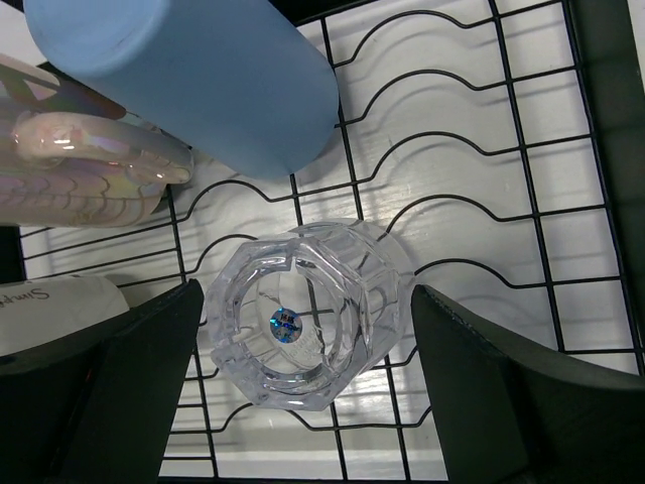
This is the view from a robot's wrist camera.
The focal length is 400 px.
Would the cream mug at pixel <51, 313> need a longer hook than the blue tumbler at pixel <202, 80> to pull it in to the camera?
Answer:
yes
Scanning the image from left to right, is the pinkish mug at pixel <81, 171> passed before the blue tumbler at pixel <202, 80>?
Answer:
yes
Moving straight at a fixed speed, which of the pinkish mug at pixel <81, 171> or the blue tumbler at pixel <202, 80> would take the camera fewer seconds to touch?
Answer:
the blue tumbler
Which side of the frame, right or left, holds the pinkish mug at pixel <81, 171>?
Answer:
left
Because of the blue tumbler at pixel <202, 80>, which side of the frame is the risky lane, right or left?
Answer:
left
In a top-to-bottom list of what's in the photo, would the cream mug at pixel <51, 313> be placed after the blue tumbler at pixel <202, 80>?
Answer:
yes
